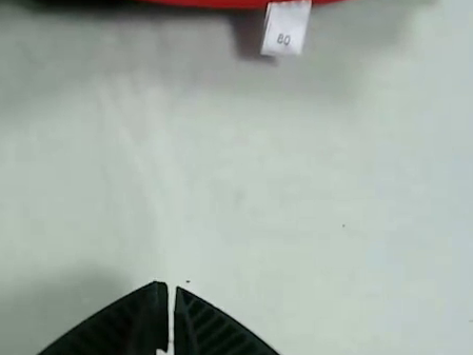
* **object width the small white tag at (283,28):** 0.6 in
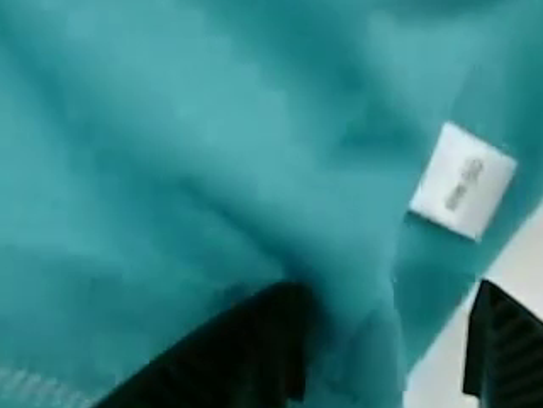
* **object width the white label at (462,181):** 0.6 in
